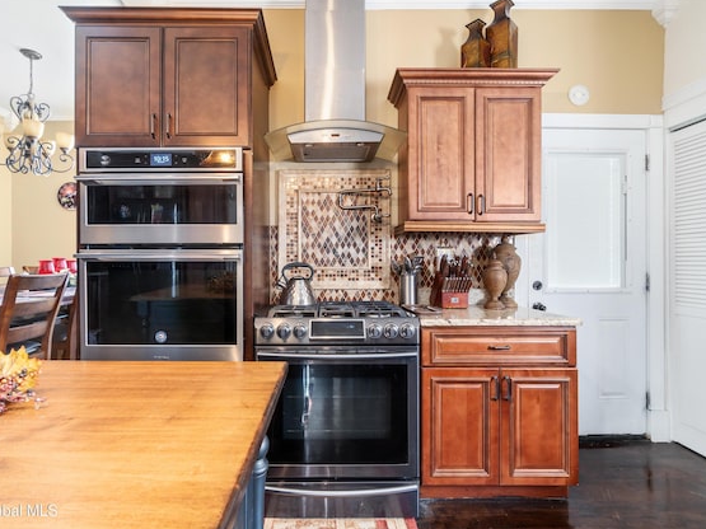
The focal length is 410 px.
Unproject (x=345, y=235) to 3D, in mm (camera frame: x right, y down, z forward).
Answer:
(-55, -189, 2695)

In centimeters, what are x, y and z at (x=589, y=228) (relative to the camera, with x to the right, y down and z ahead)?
(160, -25, 284)

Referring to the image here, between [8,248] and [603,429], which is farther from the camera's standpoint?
[8,248]

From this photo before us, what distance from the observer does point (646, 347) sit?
9.33ft

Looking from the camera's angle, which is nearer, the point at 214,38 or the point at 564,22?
the point at 214,38

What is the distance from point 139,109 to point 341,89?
1138mm

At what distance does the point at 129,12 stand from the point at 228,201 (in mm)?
1062

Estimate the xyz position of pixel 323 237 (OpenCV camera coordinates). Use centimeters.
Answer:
(-20, -18, 269)

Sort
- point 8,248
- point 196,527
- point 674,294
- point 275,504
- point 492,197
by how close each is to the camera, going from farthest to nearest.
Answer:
point 8,248
point 674,294
point 492,197
point 275,504
point 196,527

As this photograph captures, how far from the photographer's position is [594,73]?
9.30ft

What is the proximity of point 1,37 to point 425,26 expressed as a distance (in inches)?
139

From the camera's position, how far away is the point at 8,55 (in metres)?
3.64

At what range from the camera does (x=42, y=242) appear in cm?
514

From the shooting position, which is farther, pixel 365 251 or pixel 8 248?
pixel 8 248

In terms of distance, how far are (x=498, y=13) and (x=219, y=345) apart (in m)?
2.53

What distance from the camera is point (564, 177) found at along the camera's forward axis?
2825 mm

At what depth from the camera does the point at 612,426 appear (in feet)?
9.31

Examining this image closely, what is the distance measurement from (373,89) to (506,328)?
1763 millimetres

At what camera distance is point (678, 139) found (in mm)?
2743

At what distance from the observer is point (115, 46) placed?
6.55 ft

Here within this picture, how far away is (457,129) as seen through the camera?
2320 mm

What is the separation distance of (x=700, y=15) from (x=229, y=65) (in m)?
2.85

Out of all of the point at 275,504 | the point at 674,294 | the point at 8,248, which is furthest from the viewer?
the point at 8,248
